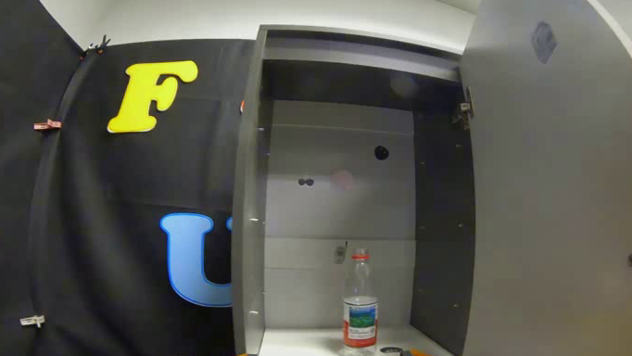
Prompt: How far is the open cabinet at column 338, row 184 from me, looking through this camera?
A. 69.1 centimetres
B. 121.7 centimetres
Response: A.

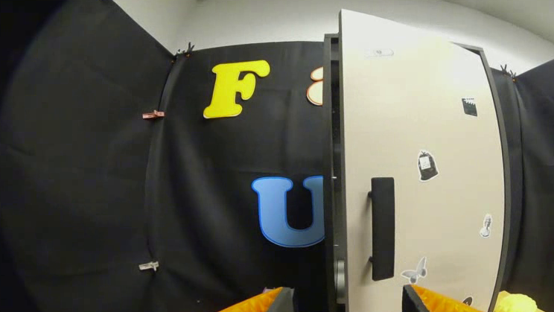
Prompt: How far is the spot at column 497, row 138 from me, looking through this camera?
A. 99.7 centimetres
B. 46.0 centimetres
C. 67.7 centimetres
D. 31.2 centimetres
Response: D.

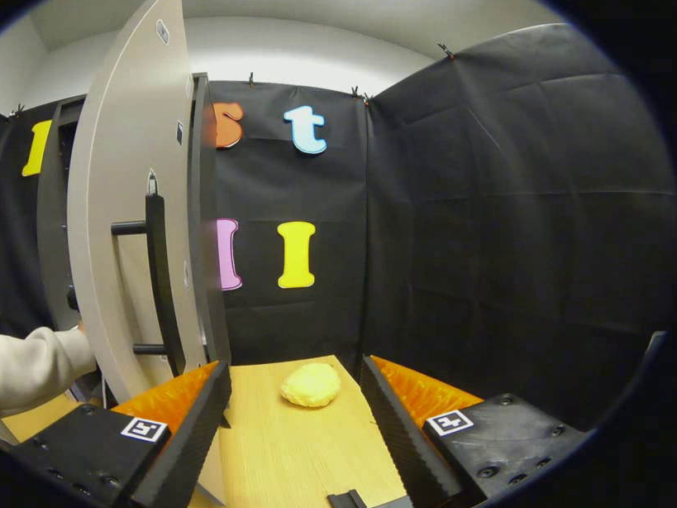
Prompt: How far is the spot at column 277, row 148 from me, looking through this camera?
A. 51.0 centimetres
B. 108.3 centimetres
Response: B.

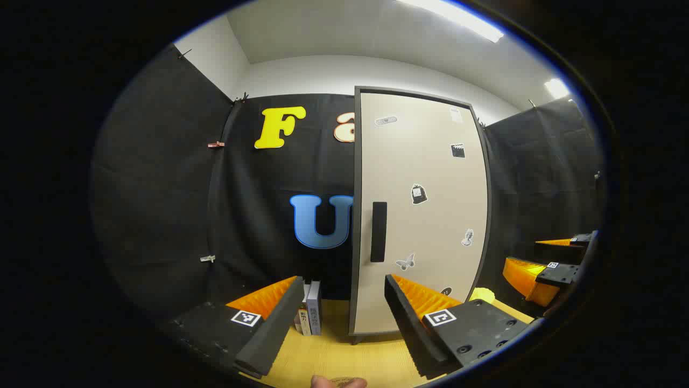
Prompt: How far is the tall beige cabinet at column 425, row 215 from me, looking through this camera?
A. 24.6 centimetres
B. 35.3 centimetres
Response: B.

